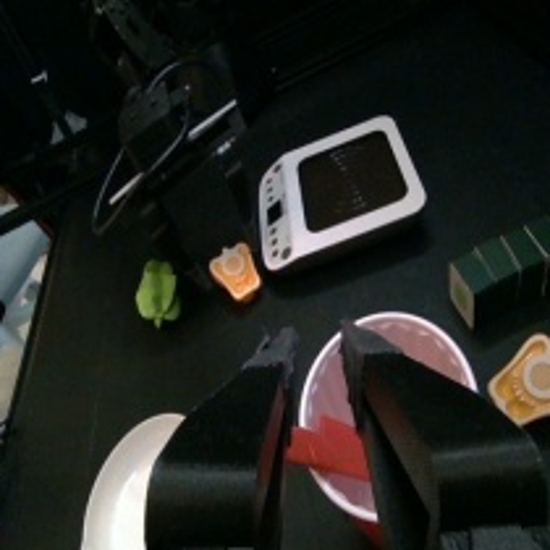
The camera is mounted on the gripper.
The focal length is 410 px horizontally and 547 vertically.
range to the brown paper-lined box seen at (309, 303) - Not visible
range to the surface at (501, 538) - 3 in
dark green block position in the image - (514, 271)
